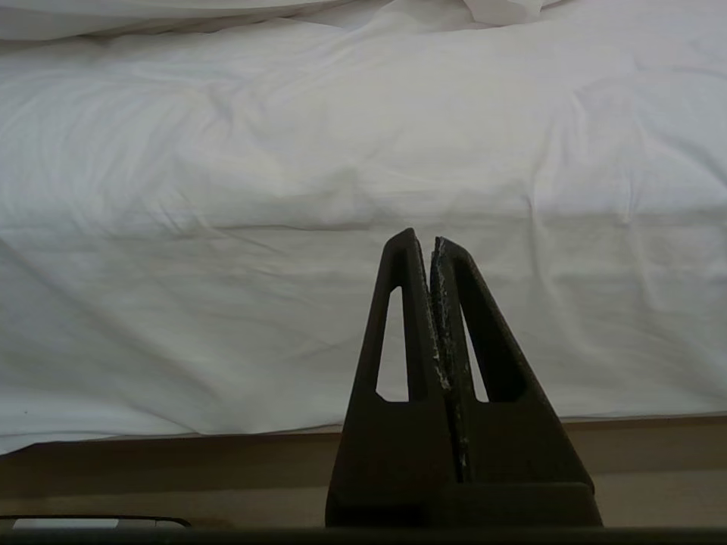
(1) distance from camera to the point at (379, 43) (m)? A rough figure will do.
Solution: 0.48
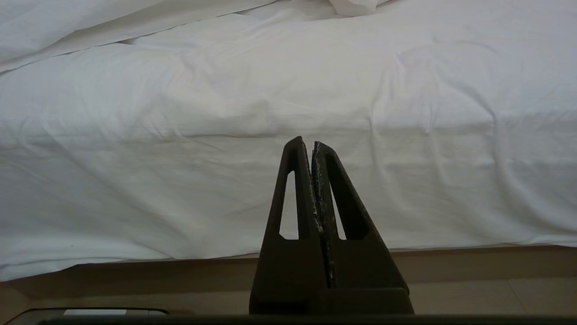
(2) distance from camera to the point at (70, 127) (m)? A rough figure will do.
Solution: 0.34
